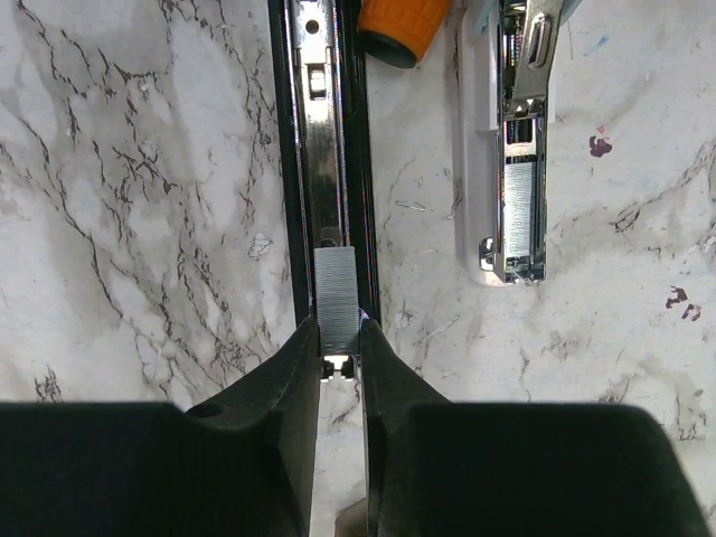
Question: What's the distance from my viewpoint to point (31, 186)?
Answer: 0.173 meters, roughly.

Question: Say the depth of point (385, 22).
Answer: Somewhere near 0.133 meters.

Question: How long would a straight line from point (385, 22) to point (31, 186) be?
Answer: It comes to 0.150 meters.

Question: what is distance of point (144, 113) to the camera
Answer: Looks like 0.165 meters.

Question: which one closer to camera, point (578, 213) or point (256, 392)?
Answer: The closer one is point (256, 392).

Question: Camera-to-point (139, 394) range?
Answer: Depth: 0.204 meters.

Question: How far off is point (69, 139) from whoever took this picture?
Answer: That's 0.167 meters.

